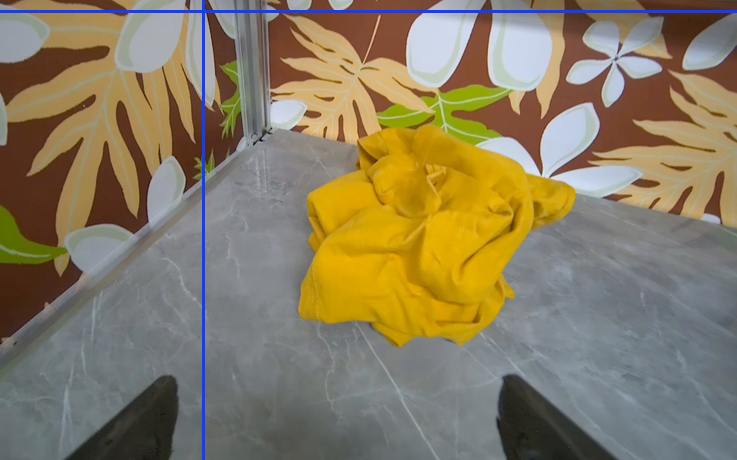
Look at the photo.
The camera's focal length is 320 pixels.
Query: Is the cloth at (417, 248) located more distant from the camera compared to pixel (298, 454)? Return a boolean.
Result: True
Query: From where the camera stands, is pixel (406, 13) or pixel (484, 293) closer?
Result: pixel (484, 293)
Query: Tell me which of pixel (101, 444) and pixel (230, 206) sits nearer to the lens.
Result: pixel (101, 444)
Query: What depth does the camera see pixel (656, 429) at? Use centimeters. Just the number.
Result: 25
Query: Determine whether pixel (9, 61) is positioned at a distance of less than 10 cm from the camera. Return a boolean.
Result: False
